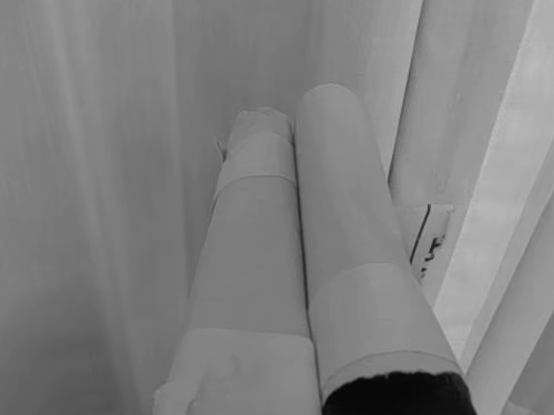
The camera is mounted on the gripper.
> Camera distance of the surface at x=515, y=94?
Approximately 0.384 m
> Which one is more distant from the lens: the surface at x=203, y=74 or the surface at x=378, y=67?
The surface at x=203, y=74
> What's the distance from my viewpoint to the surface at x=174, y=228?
Approximately 0.566 m
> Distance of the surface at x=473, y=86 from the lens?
Approximately 0.384 m
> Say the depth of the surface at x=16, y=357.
Approximately 0.686 m
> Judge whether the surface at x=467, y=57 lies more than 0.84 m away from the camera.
No
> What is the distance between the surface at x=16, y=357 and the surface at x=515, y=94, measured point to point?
Approximately 0.524 m
